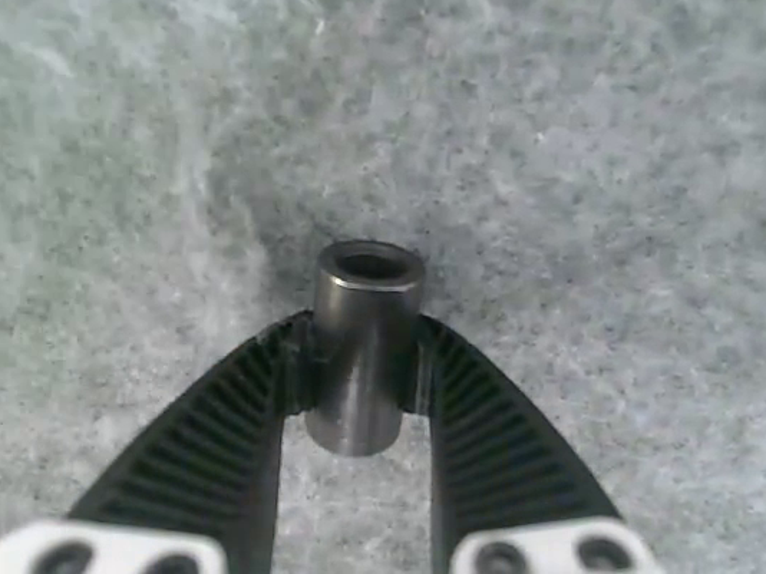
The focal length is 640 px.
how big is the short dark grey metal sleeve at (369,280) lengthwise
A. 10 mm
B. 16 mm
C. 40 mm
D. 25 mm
C
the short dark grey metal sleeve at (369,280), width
17 mm
